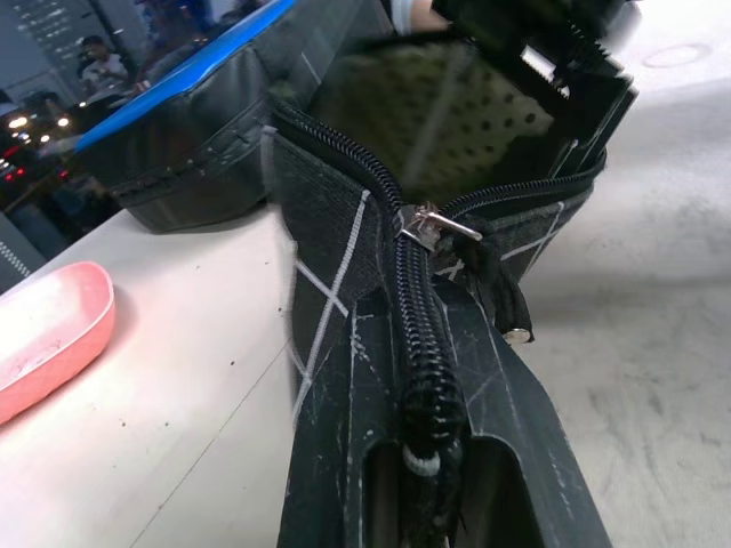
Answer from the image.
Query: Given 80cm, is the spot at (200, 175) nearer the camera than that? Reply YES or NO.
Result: YES
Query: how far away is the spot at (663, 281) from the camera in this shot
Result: Around 19.0cm.
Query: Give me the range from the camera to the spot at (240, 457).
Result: It's about 19.6cm away.
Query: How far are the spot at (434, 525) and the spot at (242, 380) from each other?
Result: They're about 18.9cm apart.
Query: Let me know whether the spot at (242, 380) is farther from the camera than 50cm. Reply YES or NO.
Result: NO
